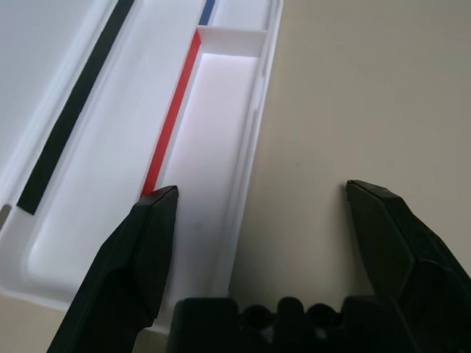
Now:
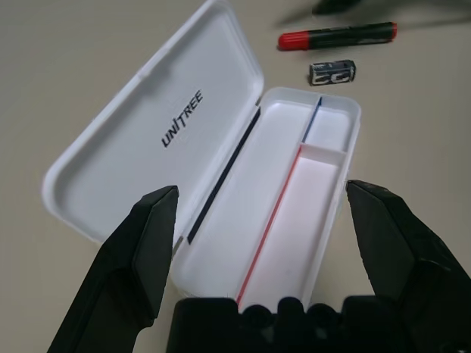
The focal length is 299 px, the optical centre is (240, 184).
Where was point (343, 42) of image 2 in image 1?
out of view
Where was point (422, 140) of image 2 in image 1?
out of view
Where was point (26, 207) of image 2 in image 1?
out of view
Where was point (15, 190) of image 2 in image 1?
out of view
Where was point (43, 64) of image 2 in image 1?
out of view
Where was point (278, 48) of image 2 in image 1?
out of view
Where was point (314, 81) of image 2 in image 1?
out of view
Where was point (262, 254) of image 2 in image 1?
hidden
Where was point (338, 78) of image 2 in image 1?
out of view
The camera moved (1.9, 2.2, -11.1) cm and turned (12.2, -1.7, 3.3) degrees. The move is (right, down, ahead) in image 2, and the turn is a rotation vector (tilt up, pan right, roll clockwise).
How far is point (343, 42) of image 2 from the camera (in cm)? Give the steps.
In image 1: out of view, so can't triangulate
Estimated depth ≈ 32.3 cm
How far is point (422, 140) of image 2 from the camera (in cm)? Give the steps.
In image 1: out of view, so can't triangulate
Estimated depth ≈ 24.1 cm
